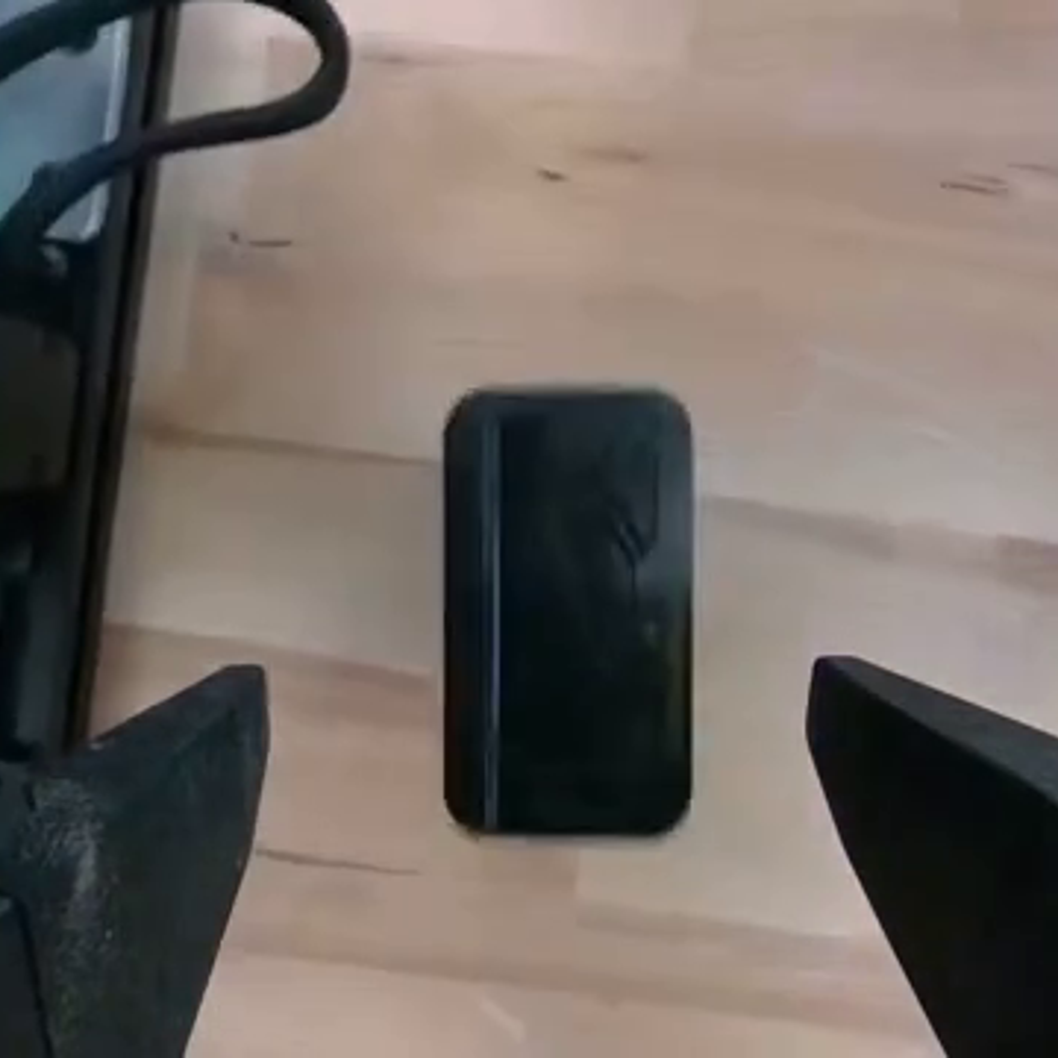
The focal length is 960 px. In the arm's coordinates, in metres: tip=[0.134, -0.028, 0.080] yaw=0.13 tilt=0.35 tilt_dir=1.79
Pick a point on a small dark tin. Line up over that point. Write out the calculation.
Small dark tin: at (571, 612)
Where the gripper would land: (520, 688)
Gap right in the image: about 0.006 m
Gap up in the image: about 0.010 m
Image right, in the arm's axes = (cos(yaw), sin(yaw)) = (cos(0.13), sin(0.13)) = (0.992, 0.130)
Image up, in the arm's axes = (-sin(yaw), cos(yaw)) = (-0.130, 0.992)
Move = gap right * image right + gap up * image up = 0.006 * (0.992, 0.130) + 0.010 * (-0.130, 0.992) = (0.005, 0.011) m
New position = tip + move = (0.134, -0.028) + (0.005, 0.011) = (0.139, -0.017) m
Length of the move = sqrt(0.005^2 + 0.011^2) = 0.012 m
Lined up before moving (within 0.02 m)? 0.012 < 0.02, so yes
